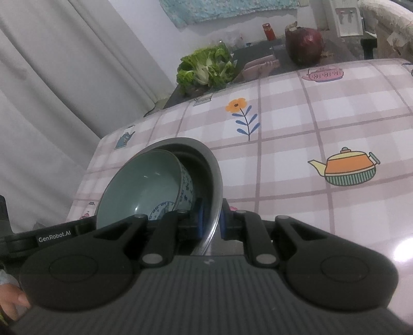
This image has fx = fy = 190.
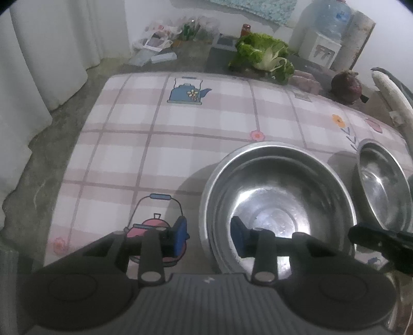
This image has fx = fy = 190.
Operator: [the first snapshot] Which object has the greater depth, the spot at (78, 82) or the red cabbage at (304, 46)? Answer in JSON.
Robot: {"estimate": "spot at (78, 82)"}
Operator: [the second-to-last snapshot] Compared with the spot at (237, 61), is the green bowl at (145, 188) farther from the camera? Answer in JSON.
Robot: {"estimate": false}
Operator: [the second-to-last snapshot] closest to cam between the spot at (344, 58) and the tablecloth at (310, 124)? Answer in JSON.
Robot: {"estimate": "tablecloth at (310, 124)"}
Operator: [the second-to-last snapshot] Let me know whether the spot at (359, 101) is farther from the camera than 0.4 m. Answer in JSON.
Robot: {"estimate": false}
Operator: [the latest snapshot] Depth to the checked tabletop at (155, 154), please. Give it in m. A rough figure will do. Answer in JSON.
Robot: {"estimate_m": 0.22}
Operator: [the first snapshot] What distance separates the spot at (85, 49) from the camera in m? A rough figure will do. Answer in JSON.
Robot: {"estimate_m": 1.10}
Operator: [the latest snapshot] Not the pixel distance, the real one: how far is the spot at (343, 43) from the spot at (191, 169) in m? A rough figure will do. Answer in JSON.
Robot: {"estimate_m": 2.00}
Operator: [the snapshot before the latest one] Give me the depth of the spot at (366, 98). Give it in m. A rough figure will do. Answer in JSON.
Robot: {"estimate_m": 0.19}
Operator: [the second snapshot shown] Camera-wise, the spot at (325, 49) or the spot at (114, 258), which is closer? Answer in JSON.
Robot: {"estimate": "spot at (114, 258)"}
